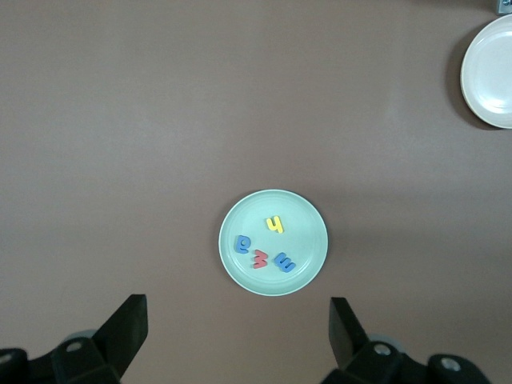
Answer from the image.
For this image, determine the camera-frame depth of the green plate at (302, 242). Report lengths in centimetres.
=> 59.0
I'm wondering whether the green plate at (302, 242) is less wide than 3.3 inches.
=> nope
